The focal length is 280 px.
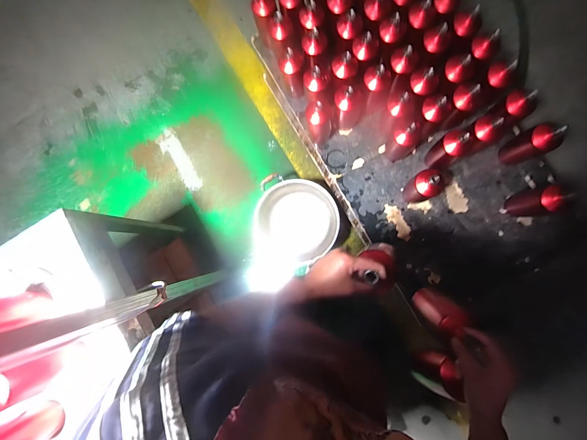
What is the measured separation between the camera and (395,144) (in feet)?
2.898

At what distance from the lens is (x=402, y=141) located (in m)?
0.828

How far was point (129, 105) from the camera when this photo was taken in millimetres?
1484

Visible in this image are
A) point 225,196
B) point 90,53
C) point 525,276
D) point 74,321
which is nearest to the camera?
point 74,321

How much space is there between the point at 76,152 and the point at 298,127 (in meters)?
1.192

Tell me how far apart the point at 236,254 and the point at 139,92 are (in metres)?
1.002

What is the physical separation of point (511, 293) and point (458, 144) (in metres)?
0.630

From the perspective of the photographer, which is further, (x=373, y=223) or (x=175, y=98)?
(x=175, y=98)

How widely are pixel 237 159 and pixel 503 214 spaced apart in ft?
3.624

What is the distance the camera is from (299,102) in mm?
1047

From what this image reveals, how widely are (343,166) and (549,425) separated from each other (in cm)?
128.1

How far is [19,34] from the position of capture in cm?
154.4

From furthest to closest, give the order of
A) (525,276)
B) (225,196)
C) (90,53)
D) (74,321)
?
(90,53) → (225,196) → (525,276) → (74,321)

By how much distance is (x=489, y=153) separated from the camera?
931 millimetres

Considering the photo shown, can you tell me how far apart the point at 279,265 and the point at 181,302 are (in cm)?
43.7

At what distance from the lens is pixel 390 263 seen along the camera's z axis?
0.992 m

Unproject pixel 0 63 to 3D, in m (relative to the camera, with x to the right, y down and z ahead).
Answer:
(-1.580, -0.843, 1.532)

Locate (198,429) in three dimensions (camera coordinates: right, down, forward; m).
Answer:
(-0.052, 0.115, 0.156)

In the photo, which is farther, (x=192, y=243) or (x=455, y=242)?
(x=192, y=243)

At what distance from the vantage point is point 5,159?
1.515 metres

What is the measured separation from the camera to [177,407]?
0.169 m

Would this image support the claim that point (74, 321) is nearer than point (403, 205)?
Yes

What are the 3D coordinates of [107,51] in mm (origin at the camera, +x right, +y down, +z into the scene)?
(-995, -906, 1521)
